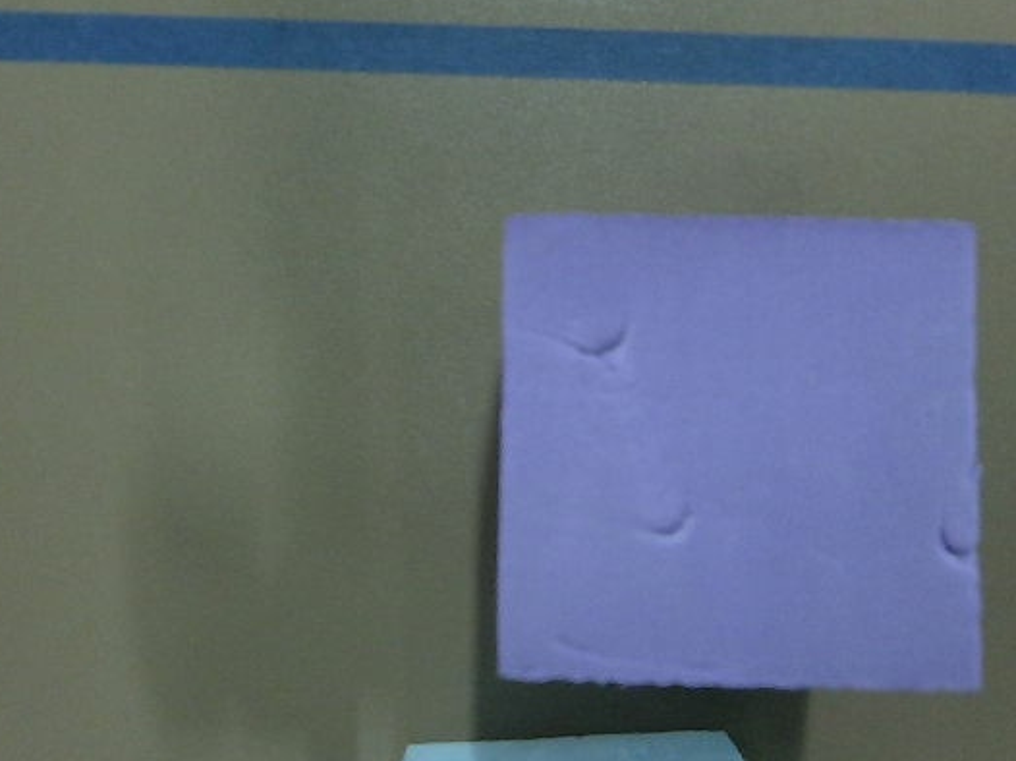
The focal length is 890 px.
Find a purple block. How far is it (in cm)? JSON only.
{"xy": [738, 416], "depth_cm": 11.4}
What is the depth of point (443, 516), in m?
0.175
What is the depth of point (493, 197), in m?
0.177
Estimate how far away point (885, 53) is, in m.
0.175
